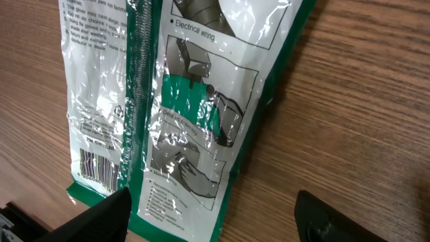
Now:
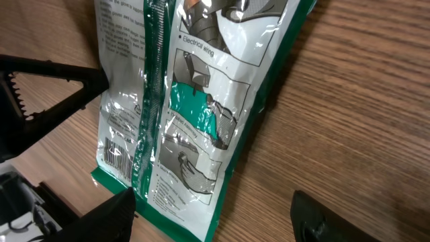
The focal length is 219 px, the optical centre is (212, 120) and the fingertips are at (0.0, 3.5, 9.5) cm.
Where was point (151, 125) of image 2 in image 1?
[138, 127]
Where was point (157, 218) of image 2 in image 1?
[149, 231]
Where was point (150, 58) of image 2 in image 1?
[134, 49]
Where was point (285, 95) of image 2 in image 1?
[295, 83]
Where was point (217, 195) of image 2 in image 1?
[220, 199]
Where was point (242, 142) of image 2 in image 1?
[249, 138]
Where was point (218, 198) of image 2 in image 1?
[222, 203]
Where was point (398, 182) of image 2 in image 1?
[422, 169]
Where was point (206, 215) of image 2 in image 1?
[208, 222]
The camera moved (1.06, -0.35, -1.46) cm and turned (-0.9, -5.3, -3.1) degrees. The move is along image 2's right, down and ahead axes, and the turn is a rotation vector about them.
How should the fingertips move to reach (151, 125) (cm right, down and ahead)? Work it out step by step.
Match in image 1: (138, 127)
Lens distortion: small
Corrected for the turn = (138, 127) rotated by (0.9, 5.3, 3.1) degrees = (160, 120)
Disparity in x = 160 − 151 = 9 px, too small to triangulate
Depth by eye ≈ 15.2 cm
Right of the camera = (x − centre x) × depth / focal length = (151 − 212) × 15.2 / 219 = -4.2 cm
Down from the camera = (y − centre y) × depth / focal length = (125 − 120) × 15.2 / 219 = 0.3 cm
Offset = (right, down, depth) − fingertips = (-4.2, 0.3, 15.2) − (0.0, 3.5, 9.5) = (-4.2, -3.2, 5.7) cm
Would the fingertips close on that exact spot? no
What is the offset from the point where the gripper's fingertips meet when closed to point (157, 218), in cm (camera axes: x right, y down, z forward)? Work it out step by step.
Match in image 1: (149, 231)
Lens distortion: small
Corrected for the turn = (149, 231) rotated by (0.9, 5.3, 3.1) degrees = (165, 221)
Disparity in x = 165 − 157 = 8 px, too small to triangulate
Depth by eye ≈ 18.6 cm
Right of the camera = (x − centre x) × depth / focal length = (157 − 212) × 18.6 / 219 = -4.7 cm
Down from the camera = (y − centre y) × depth / focal length = (218 − 120) × 18.6 / 219 = 8.3 cm
Offset = (right, down, depth) − fingertips = (-4.7, 8.3, 18.6) − (0.0, 3.5, 9.5) = (-4.7, 4.8, 9.1) cm
Would the fingertips close on that exact spot? no
